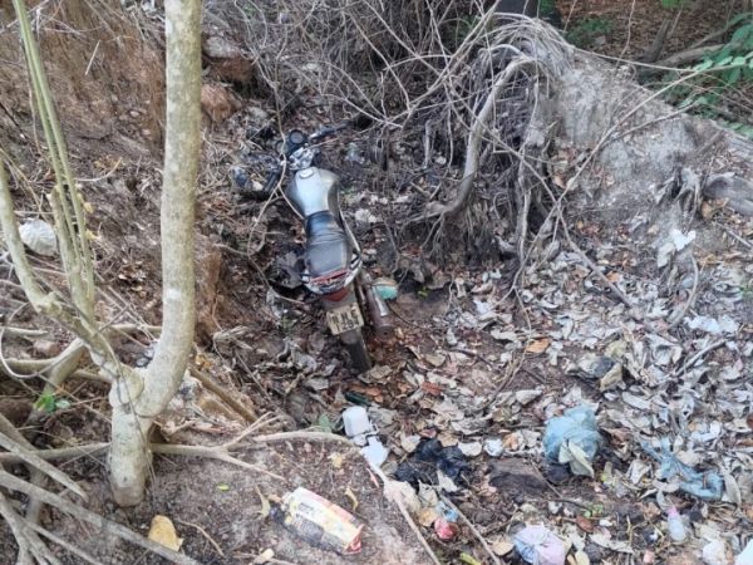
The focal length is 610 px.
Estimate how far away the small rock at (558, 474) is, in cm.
301.0
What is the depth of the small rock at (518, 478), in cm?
301.8
